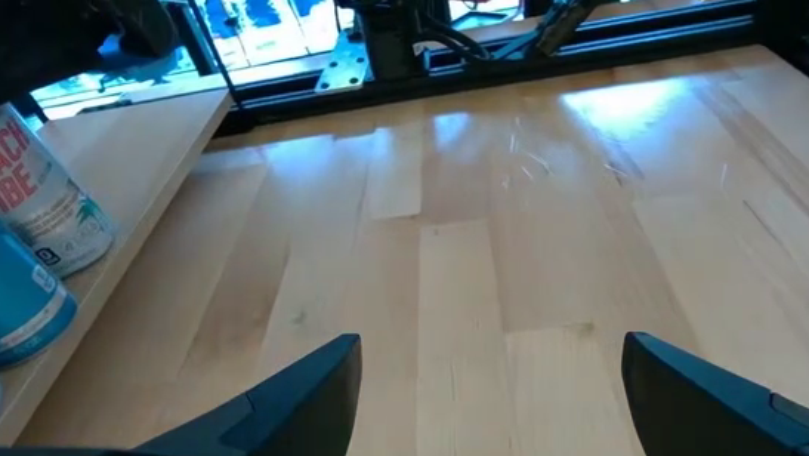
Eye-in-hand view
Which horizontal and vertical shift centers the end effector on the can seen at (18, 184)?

I'd say 21.6 cm to the left and 1.6 cm up.

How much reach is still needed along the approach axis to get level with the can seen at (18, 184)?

Roughly 13.4 cm ahead of the tips.

